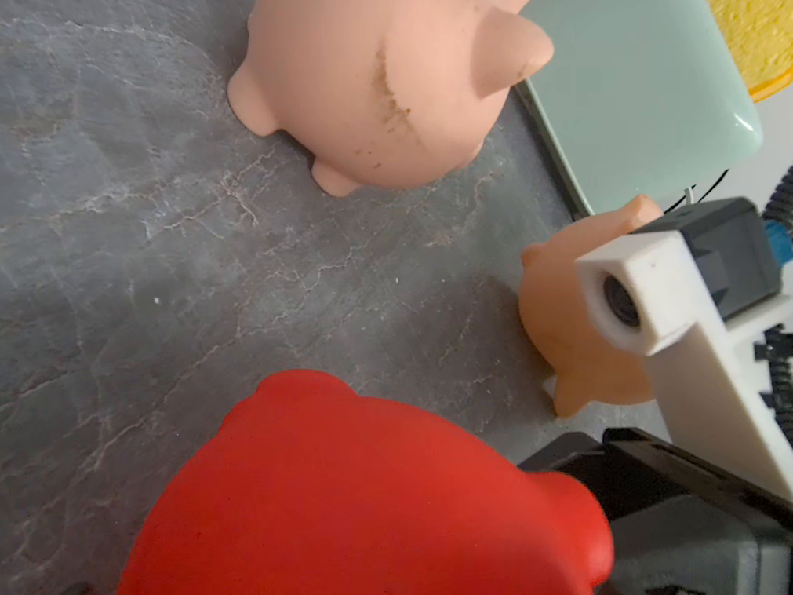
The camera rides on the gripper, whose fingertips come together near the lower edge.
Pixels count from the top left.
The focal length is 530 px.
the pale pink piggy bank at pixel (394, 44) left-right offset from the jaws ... 1.7 cm right
